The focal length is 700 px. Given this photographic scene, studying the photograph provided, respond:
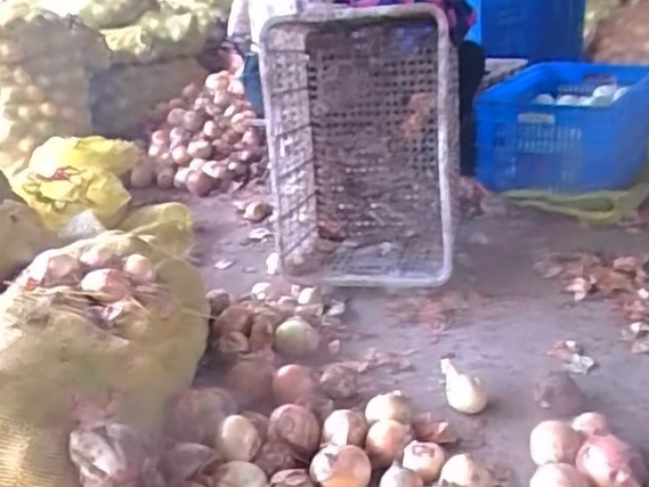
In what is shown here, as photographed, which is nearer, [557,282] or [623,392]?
[623,392]

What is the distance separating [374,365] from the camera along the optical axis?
46.94 inches

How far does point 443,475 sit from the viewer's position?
2.844 ft

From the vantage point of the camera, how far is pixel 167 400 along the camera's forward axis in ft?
3.351

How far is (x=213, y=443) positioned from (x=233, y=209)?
1047mm

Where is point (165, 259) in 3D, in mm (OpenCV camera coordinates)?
(-270, 27, 1193)

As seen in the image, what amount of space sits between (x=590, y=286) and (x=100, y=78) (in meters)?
1.919

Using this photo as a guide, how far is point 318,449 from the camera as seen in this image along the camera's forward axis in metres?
0.937

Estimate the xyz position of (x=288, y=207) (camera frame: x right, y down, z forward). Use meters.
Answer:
(-0.074, -0.075, 1.428)

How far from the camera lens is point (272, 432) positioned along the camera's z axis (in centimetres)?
97.3

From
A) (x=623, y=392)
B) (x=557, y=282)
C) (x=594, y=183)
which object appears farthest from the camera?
(x=594, y=183)

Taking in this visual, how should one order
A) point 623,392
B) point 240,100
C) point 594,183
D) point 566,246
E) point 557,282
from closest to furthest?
point 623,392 → point 557,282 → point 566,246 → point 594,183 → point 240,100

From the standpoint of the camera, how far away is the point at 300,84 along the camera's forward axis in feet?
4.855

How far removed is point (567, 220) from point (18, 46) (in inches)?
63.09

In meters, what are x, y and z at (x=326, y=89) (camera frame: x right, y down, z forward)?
(0.005, -0.345, 1.568)

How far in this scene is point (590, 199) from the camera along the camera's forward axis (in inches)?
60.51

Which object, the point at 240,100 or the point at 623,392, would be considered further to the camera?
the point at 240,100

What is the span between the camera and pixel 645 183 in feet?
5.454

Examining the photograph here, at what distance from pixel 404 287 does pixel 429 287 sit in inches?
1.94

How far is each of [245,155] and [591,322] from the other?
4.092 feet

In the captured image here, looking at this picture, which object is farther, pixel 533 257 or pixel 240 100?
pixel 240 100

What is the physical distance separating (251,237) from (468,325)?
65.5 centimetres

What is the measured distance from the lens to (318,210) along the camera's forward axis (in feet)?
5.464
